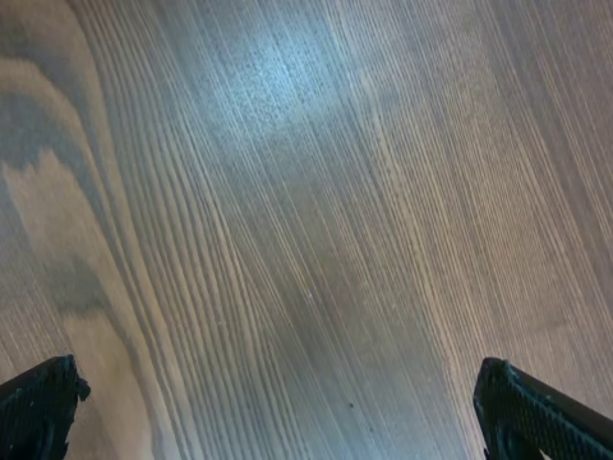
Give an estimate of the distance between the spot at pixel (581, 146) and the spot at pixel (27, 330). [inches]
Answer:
17.9
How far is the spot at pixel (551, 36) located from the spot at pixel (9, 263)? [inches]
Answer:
17.6
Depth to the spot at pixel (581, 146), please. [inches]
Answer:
12.6
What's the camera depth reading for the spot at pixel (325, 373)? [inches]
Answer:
13.0
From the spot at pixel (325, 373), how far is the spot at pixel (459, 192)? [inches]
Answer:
6.9
